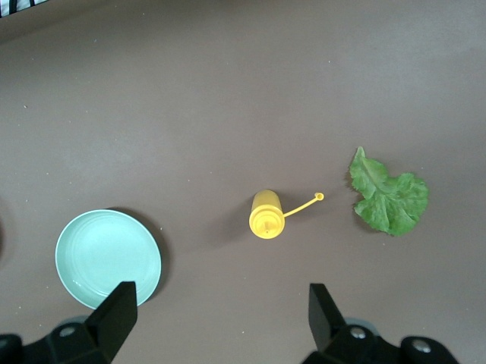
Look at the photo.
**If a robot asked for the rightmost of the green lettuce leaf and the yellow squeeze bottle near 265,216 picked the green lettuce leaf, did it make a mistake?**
No

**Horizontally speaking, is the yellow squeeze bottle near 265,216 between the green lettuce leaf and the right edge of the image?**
No

